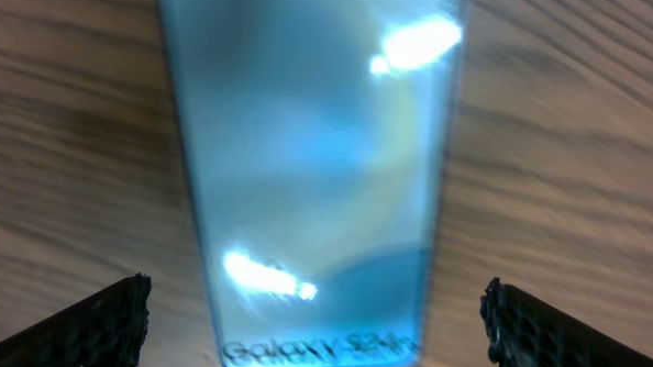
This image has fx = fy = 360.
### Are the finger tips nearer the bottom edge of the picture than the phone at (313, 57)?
Yes.

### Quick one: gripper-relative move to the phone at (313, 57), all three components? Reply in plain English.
Estimate: 0.1cm left, 5.8cm up and 2.8cm forward.

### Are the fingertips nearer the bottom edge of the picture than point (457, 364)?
No.

